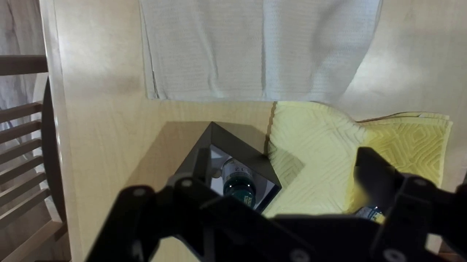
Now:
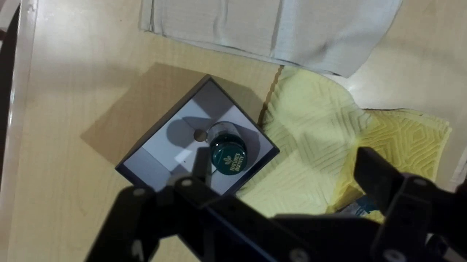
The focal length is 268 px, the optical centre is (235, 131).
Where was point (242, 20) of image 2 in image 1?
[231, 72]
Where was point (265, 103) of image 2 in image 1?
[267, 135]
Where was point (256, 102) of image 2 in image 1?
[259, 135]
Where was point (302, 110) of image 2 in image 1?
[302, 135]
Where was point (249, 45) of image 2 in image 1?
[242, 91]
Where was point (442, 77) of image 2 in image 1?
[434, 77]
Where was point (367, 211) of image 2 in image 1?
[380, 212]
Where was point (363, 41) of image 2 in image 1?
[346, 65]
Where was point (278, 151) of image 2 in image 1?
[280, 188]
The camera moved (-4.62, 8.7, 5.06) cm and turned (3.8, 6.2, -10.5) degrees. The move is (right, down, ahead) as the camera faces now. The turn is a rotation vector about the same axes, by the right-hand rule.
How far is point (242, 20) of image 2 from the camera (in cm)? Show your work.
Same point in image 1: (231, 72)
Lens distortion: small
Corrected for the turn = (231, 72) rotated by (-3.8, -6.2, 10.5) degrees = (211, 88)
Parallax in y = 88 - 20 = 68 px
Pixels from centre = 88 - 131 = -43 px
Depth = (focal length * move down - pixels from centre * move ahead) / parallax = (268 * 8.7 - (-43) * 5.06) / 68 = (2331.6 - (-217.58)) / 68 = 2549.18 / 68 = 37.5 cm
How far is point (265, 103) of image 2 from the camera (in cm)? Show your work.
Same point in image 1: (267, 135)
Lens distortion: small
Corrected for the turn = (267, 135) rotated by (-3.8, -6.2, 10.5) degrees = (235, 156)
Parallax in y = 156 - 103 = 53 px
Pixels from centre = 156 - 131 = 25 px
Depth = (focal length * move down - pixels from centre * move ahead) / parallax = (268 * 8.7 - 25 * 5.06) / 53 = (2331.6 - 126.5) / 53 = 2205.1 / 53 = 41.6 cm
